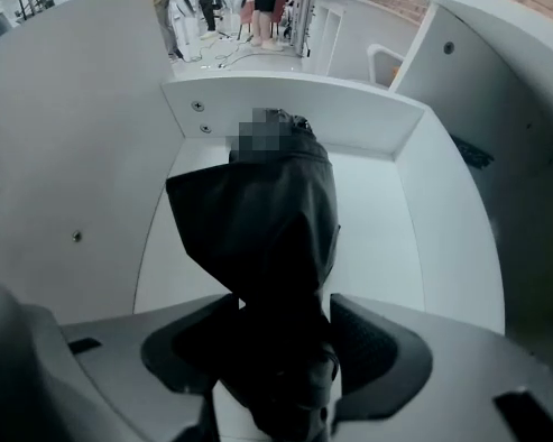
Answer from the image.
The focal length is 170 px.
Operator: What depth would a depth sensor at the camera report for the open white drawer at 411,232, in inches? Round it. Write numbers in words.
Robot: Six inches.
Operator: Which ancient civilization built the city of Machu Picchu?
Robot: The Inca
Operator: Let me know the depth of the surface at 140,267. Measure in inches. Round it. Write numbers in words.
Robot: Five inches.
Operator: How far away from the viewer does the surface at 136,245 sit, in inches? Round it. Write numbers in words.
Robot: Five inches.
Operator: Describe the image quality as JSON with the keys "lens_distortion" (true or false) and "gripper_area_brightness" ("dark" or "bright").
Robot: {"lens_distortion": true, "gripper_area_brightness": "dark"}
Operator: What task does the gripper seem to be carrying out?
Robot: It seems to be putting a dark, leathery-looking item into a white compartment or taking it out.
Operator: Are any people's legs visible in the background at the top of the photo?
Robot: Yes, people's legs can be seen near the top of the photo.
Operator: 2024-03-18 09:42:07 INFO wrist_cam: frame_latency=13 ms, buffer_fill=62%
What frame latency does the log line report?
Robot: 13 ms
